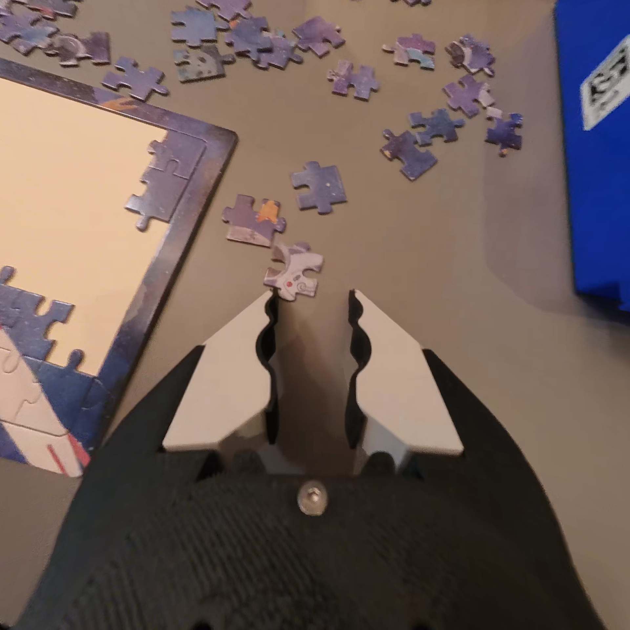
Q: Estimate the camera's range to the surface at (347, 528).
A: 4.6cm
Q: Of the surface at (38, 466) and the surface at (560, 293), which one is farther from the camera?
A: the surface at (560, 293)
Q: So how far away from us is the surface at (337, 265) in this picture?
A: 16.4cm
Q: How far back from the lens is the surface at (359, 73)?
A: 19.7cm
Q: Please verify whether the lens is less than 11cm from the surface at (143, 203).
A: no
